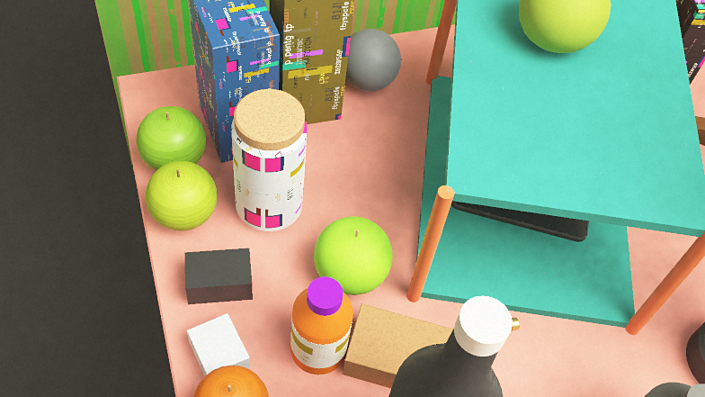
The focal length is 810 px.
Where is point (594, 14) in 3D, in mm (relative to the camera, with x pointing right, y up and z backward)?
(212, 160, -710)

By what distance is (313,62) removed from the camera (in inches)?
33.02

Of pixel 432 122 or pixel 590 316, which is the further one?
pixel 432 122

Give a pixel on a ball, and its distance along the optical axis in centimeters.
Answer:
[372, 60], 90.1 centimeters

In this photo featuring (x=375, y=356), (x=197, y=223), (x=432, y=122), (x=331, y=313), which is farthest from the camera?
(x=432, y=122)

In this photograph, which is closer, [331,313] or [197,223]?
[331,313]

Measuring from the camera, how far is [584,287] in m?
0.82

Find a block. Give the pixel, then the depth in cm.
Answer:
[218,345], 72.9 cm

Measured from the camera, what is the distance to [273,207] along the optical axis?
792 mm

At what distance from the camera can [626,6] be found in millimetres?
809

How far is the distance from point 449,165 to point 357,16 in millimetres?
589

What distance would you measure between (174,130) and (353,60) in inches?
8.69

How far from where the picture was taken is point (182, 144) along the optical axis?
2.684 feet

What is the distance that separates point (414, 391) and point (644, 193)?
0.28 meters

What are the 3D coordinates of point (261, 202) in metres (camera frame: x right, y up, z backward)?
(-0.089, -0.003, -0.784)

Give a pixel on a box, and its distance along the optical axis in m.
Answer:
(314, 40), 0.812 m

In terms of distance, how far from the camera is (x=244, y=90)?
0.80 meters

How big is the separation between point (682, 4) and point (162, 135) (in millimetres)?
549

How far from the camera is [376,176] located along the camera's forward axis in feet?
2.91

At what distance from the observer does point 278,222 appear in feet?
2.68
